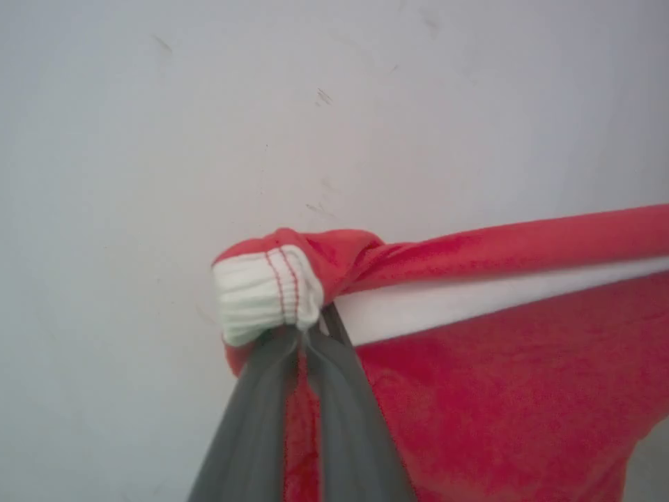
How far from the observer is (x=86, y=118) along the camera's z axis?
292mm

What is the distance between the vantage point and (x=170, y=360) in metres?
0.325

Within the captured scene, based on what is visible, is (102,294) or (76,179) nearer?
(76,179)

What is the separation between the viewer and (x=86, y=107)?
295 millimetres

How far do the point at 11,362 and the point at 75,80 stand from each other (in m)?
0.261

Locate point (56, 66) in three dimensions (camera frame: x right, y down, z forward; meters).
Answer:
(-0.254, -0.168, 0.285)

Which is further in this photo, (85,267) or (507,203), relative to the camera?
(507,203)

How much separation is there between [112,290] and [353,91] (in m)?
0.300

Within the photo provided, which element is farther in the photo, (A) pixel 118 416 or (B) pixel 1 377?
(A) pixel 118 416

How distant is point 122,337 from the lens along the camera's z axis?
30.0 centimetres

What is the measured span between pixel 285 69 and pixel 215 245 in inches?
7.52

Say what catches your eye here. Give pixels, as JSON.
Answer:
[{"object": "bunched white cuff", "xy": [260, 293]}]

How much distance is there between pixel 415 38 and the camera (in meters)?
0.370

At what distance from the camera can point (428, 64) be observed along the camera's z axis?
1.235 feet

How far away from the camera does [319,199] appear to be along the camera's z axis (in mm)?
303

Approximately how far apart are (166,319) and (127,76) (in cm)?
22.9

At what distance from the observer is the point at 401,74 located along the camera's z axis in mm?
370

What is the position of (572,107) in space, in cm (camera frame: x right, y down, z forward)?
(29.6, -17.9, 43.0)
